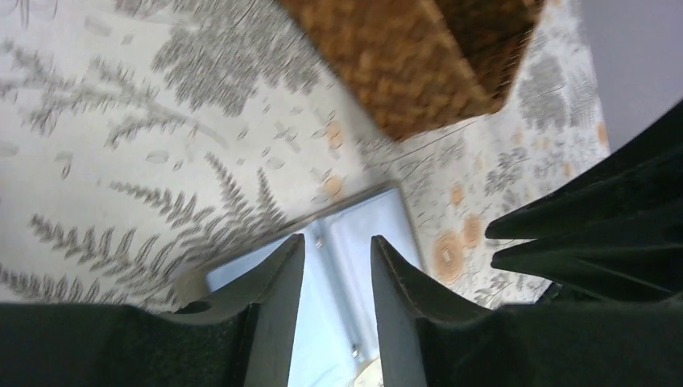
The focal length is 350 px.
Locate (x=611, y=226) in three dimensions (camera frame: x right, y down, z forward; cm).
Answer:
(12.5, 1.3, 16.0)

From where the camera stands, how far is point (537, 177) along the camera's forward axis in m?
0.403

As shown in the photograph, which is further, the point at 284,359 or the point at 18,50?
the point at 18,50

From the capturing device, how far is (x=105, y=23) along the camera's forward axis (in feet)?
0.488

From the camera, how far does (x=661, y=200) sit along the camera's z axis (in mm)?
173

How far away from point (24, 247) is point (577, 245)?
0.774 feet

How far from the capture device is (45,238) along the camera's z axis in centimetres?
13.1

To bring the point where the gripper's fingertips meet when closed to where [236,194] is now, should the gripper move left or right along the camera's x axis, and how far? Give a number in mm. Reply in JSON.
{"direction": "left", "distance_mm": 53}

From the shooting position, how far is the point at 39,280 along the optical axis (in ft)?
0.423

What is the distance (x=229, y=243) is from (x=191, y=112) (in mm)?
67

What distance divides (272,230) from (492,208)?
23.4 centimetres

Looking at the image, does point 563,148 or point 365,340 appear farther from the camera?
point 563,148

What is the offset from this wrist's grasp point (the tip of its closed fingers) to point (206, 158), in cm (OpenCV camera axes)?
(-6.6, -3.8, 2.2)

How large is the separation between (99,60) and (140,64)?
0.051 feet

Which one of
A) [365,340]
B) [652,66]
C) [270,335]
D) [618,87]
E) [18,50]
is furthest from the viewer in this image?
[618,87]

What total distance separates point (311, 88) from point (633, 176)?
17.5 cm

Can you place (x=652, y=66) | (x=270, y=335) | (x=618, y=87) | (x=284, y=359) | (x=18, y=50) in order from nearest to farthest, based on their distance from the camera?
1. (x=270, y=335)
2. (x=284, y=359)
3. (x=18, y=50)
4. (x=652, y=66)
5. (x=618, y=87)

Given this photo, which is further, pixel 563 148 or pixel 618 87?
pixel 618 87

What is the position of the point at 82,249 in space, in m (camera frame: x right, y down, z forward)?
(-0.105, 0.021, 0.138)

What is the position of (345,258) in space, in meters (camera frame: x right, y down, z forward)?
(0.001, 0.037, 0.210)

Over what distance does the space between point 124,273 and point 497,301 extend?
307mm

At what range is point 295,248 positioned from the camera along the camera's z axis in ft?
0.404

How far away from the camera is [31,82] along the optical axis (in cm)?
13.2

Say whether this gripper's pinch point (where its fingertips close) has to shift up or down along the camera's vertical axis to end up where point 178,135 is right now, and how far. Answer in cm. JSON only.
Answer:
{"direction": "up", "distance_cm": 4.8}

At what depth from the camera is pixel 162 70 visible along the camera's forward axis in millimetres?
161

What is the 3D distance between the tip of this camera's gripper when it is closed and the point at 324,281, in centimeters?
6.1

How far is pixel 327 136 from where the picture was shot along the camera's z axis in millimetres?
218
